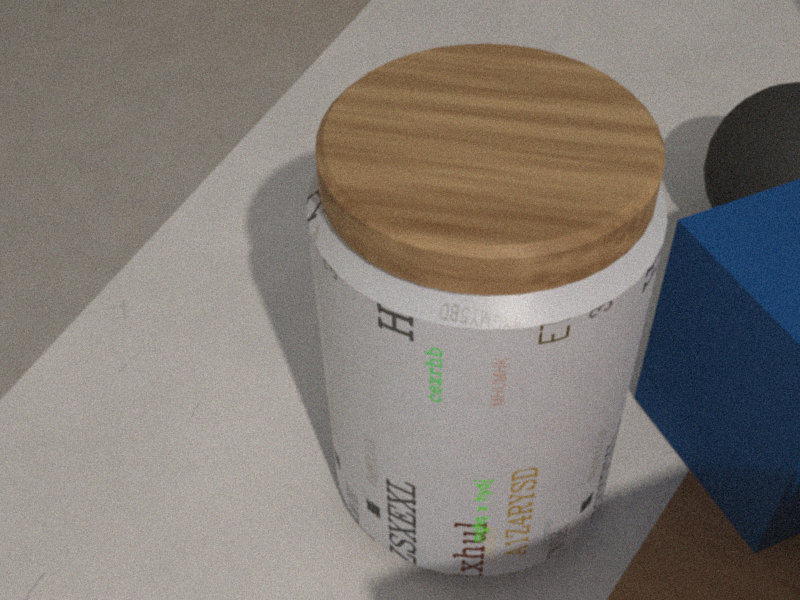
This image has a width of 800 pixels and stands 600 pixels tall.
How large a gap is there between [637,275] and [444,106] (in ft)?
0.204

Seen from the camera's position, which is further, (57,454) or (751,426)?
(57,454)

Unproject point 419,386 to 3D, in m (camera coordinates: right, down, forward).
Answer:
(0.005, 0.021, 0.235)

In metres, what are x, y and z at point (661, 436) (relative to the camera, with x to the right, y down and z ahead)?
(0.090, 0.047, 0.336)

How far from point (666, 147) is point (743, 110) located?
0.078 meters

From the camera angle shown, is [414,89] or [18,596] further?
[18,596]

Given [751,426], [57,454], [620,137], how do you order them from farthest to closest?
[57,454] → [751,426] → [620,137]

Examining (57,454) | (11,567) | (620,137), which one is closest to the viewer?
(620,137)

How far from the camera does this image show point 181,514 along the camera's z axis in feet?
1.043

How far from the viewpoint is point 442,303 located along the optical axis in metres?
0.217

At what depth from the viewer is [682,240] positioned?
11.32 inches

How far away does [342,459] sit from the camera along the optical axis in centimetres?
29.4

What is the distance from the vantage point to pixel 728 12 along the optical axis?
20.82 inches

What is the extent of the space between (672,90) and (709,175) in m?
0.114

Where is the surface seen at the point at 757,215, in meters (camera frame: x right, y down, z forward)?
(0.105, -0.025, 0.287)

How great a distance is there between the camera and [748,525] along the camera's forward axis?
0.302 meters

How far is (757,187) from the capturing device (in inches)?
14.10

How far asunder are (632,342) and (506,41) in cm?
30.3

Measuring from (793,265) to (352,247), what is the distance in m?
0.130

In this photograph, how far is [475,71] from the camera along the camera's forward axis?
25.0 centimetres

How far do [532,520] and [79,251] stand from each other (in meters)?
1.419

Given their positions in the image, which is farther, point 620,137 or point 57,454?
point 57,454

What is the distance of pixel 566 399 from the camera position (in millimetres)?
240
